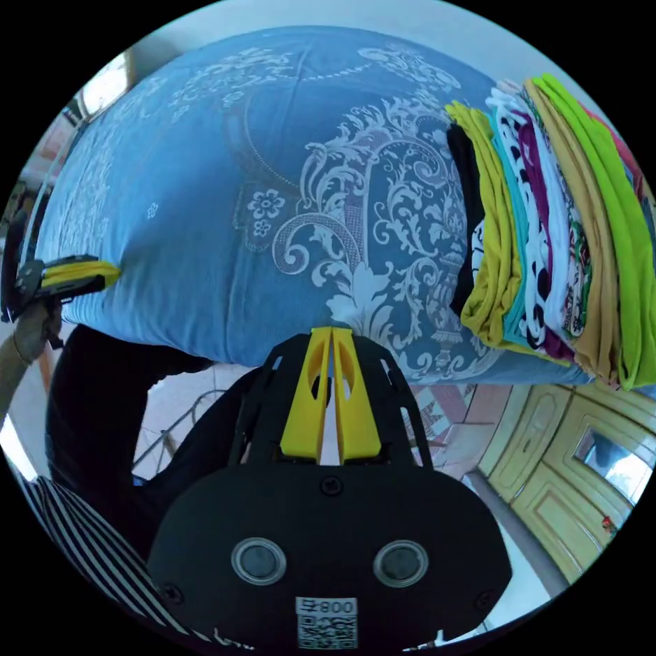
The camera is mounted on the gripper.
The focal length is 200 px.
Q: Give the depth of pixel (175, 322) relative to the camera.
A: 17.5 cm
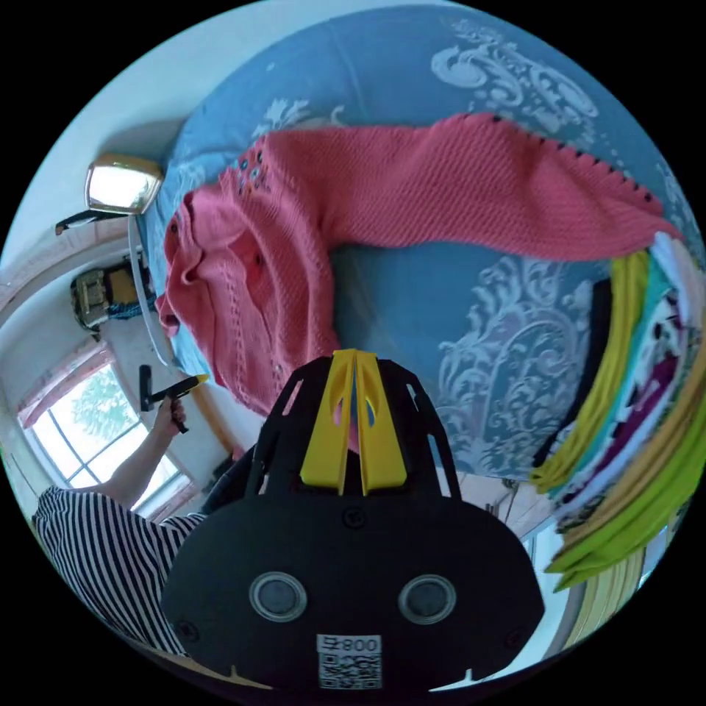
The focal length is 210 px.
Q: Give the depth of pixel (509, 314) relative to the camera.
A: 18.2 cm
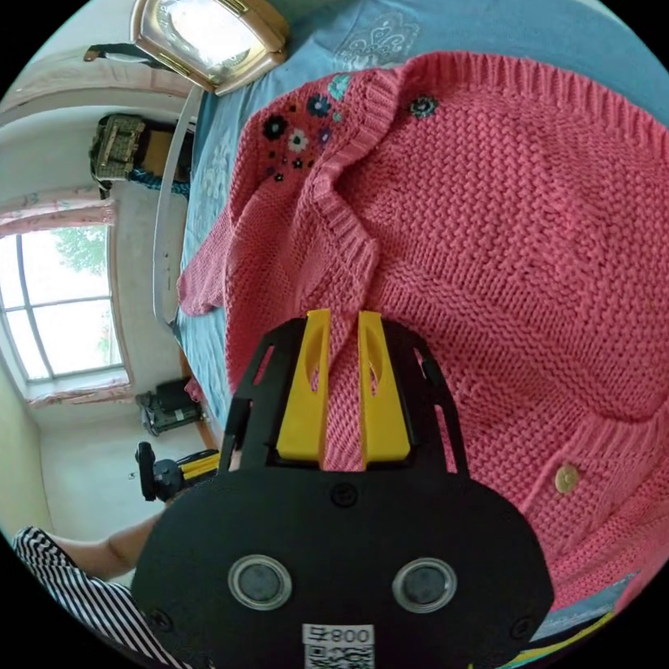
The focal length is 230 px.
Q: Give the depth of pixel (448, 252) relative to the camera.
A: 11.5 cm
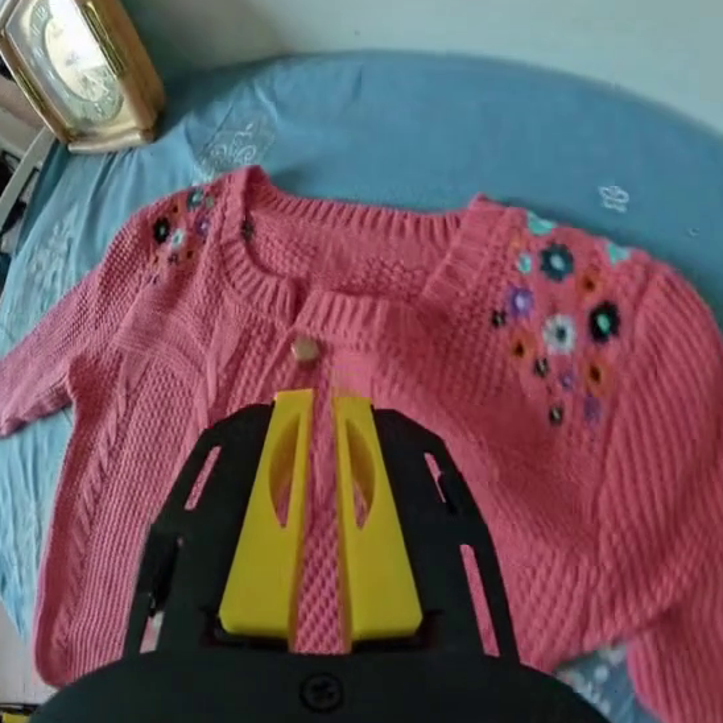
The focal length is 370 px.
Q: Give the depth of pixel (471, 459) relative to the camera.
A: 20.7 cm
